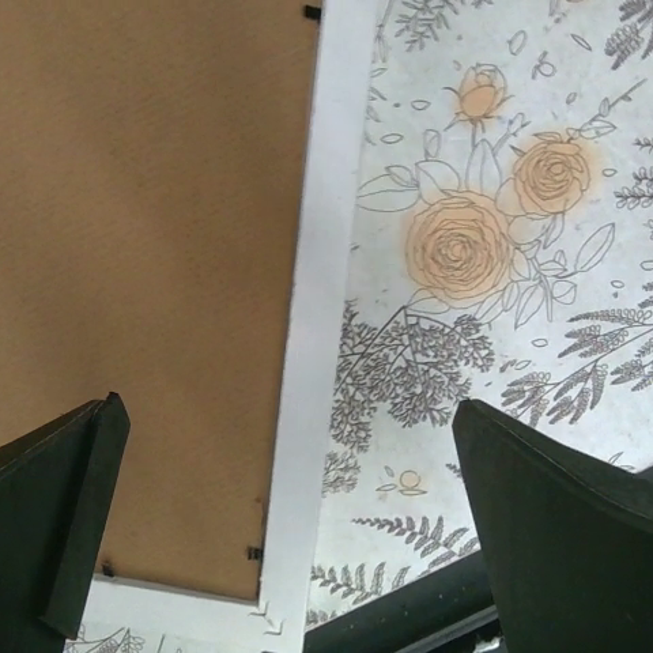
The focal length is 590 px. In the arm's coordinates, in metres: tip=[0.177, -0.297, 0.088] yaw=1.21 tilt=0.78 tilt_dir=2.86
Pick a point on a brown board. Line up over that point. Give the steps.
Brown board: at (11, 163)
Going straight down, the gripper lands at: (304, 368)
Offset right in the picture ≈ -0.106 m
Offset up in the picture ≈ 0.073 m
Picture right, in the arm's axes = (cos(yaw), sin(yaw)) = (cos(1.21), sin(1.21)) = (0.353, 0.936)
Picture up, in the arm's axes = (-sin(yaw), cos(yaw)) = (-0.936, 0.353)
Move = offset right × picture right + offset up × picture up = -0.106 × (0.353, 0.936) + 0.073 × (-0.936, 0.353) = (-0.106, -0.073) m
Target = tip + move = (0.177, -0.297) + (-0.106, -0.073) = (0.071, -0.370) m
Length of the move = √((-0.106)² + (-0.073)²) = 0.129 m
Lined up to begin with (within 0.02 m)? 0.129 ≥ 0.02, so no
